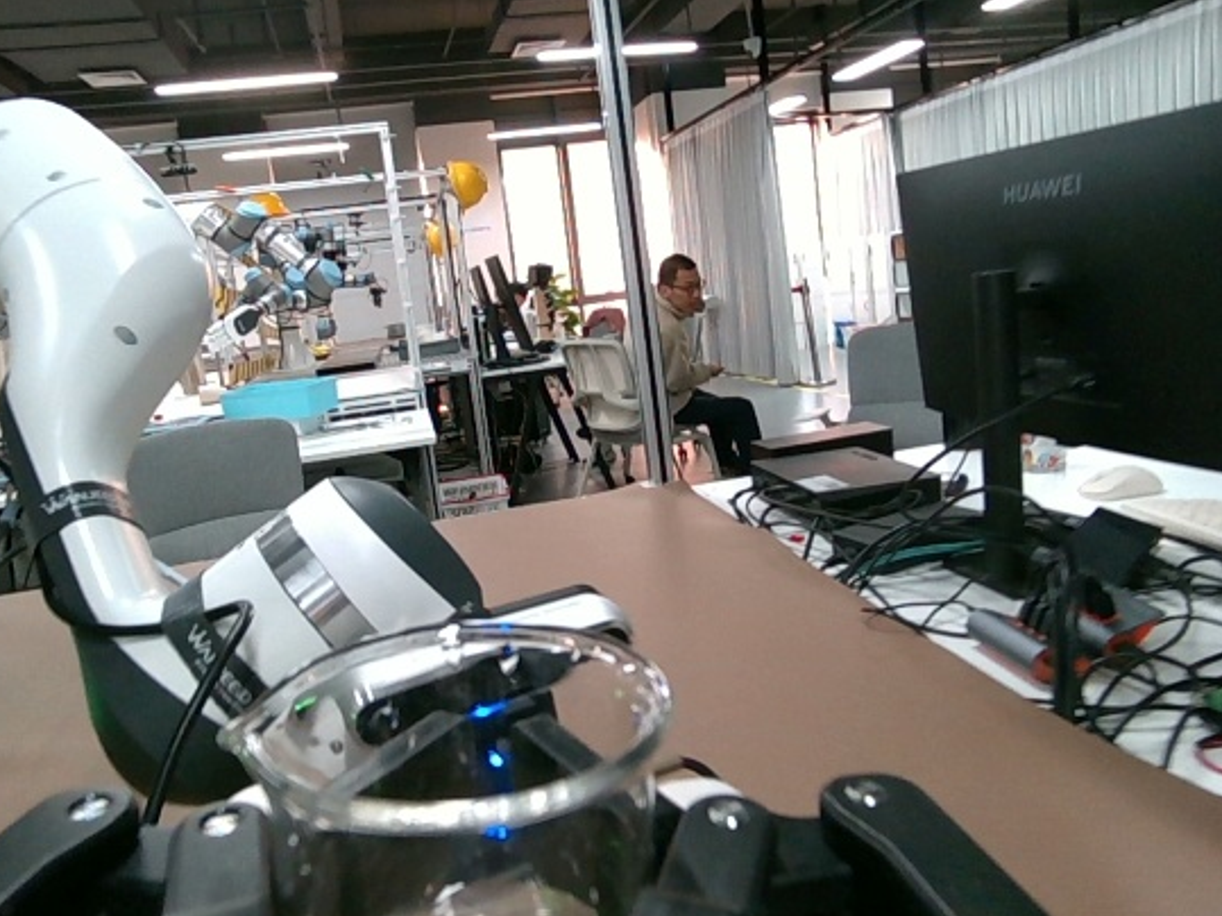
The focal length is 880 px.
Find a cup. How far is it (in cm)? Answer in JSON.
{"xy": [452, 772], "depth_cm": 13.2}
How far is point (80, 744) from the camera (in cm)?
80.6
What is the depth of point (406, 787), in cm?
12.5
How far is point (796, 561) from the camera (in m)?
1.052
